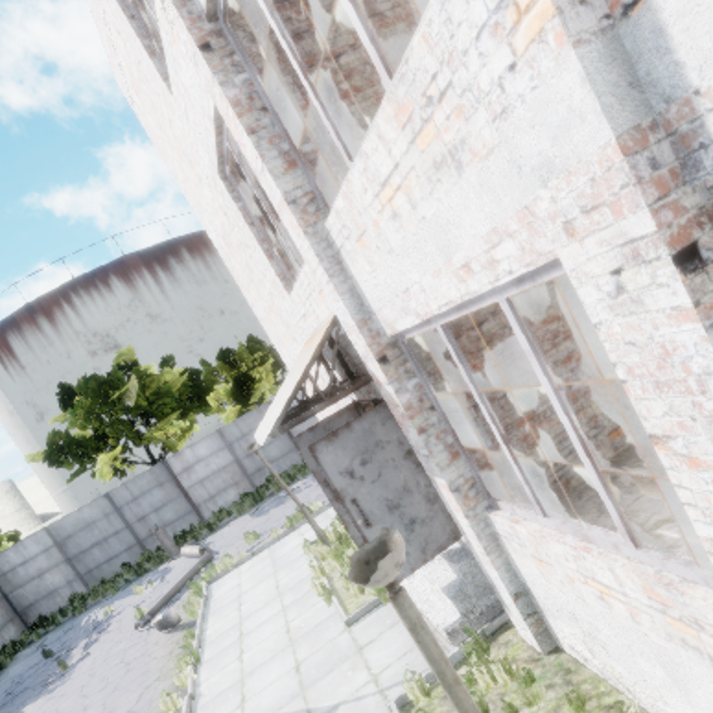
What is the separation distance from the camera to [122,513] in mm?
29790

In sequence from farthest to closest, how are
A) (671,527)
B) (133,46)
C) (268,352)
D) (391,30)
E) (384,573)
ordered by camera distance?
1. (268,352)
2. (133,46)
3. (391,30)
4. (671,527)
5. (384,573)

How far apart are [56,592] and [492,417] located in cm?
3018

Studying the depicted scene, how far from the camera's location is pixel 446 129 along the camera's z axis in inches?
127

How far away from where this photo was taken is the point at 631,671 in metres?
4.74

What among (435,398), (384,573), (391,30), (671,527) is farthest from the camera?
(391,30)

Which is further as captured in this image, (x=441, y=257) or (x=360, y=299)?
(x=360, y=299)

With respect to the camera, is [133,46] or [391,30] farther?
[133,46]

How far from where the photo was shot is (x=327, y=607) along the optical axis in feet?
37.5

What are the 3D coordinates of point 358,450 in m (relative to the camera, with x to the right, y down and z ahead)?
(0.07, 1.25, 7.64)

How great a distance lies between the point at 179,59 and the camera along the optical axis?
827 cm

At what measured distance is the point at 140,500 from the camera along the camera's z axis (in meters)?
30.0

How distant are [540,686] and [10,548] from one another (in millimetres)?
29388

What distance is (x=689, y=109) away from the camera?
1.84 metres

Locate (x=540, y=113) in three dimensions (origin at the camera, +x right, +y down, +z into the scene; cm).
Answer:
(70, -90, 220)

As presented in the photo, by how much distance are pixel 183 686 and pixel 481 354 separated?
9258 millimetres

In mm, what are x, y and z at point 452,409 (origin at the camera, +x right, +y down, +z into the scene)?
(1093, 618, 6440)

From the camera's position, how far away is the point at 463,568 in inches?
305

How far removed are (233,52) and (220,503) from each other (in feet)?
89.2

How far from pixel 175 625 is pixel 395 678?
382 inches

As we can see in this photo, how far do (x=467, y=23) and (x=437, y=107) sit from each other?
867 millimetres

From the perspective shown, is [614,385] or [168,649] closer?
[614,385]

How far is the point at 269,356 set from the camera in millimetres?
39010
